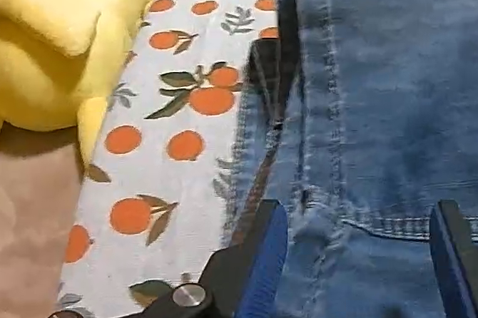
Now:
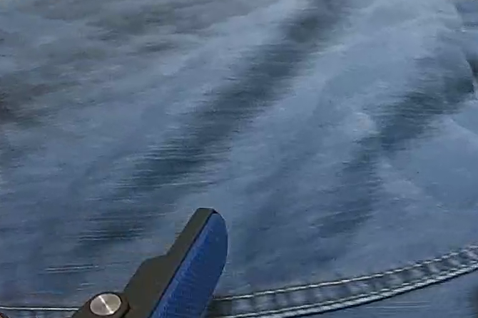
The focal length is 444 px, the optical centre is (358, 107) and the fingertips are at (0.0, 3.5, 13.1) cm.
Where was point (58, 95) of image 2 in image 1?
[411, 18]
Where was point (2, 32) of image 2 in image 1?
out of view
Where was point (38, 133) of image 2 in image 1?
[390, 50]
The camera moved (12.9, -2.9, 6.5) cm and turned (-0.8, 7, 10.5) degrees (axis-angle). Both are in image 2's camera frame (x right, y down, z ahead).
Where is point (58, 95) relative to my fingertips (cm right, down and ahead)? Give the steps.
Same point in image 1: (411, 18)
Lens distortion: too large to triangulate
Depth ~ 16.4 cm
Right of the camera ~ -13.3 cm
Down from the camera ~ -0.5 cm
Offset = (right, down, depth) - fingertips = (-13.3, -0.5, 16.4) - (0.0, 3.5, 13.1) = (-13.3, -4.0, 3.3) cm
Between the fingers? no
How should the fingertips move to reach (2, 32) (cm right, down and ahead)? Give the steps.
Same point in image 1: out of view, so can't triangulate
Depth ~ 15.6 cm
Right of the camera ~ -16.7 cm
Down from the camera ~ -3.5 cm
Offset = (right, down, depth) - fingertips = (-16.7, -3.5, 15.6) - (0.0, 3.5, 13.1) = (-16.7, -7.0, 2.5) cm
Between the fingers? no
